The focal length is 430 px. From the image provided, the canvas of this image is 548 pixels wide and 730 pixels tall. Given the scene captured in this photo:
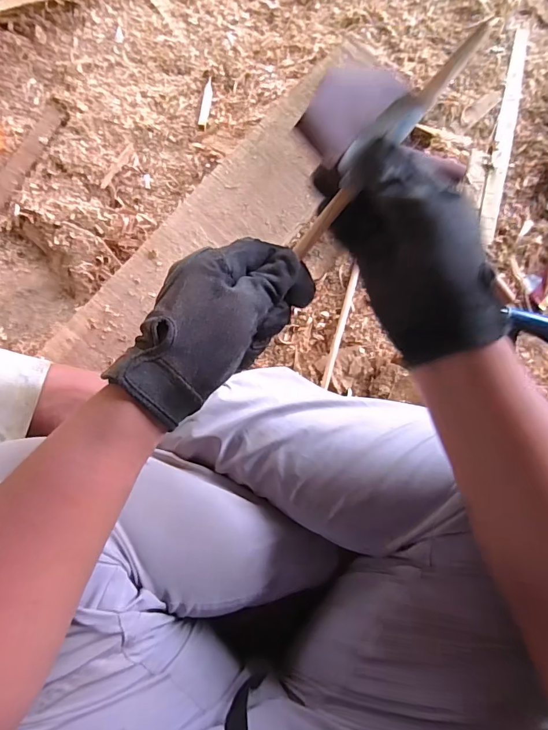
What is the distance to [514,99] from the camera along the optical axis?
23.79 inches

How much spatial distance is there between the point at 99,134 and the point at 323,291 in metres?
0.376

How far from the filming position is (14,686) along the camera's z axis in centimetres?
24.5

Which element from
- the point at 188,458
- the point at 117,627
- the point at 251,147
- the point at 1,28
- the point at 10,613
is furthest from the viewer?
the point at 1,28

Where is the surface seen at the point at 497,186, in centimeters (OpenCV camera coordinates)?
(31.0, -24.8, 59.3)

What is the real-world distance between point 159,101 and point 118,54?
0.302ft

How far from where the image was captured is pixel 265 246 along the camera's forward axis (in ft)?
1.000

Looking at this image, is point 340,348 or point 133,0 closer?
point 340,348

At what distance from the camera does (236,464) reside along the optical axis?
41.9cm

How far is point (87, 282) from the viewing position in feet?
1.840

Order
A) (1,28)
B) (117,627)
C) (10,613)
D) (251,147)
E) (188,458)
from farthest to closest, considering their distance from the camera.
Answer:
(1,28), (251,147), (188,458), (117,627), (10,613)

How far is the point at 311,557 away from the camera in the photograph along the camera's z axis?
1.452 ft

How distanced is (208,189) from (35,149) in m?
0.259

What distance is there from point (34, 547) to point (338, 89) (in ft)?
1.065

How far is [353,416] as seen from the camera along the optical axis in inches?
16.39

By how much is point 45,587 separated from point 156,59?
681mm

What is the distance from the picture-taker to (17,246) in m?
0.573

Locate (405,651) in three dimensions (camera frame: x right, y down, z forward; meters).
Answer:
(0.113, 0.246, 0.367)

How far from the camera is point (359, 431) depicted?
403 mm

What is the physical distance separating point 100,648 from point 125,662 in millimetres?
30

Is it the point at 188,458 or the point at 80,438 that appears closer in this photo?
the point at 80,438

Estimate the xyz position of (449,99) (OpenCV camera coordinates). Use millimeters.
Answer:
(243, -369, 593)
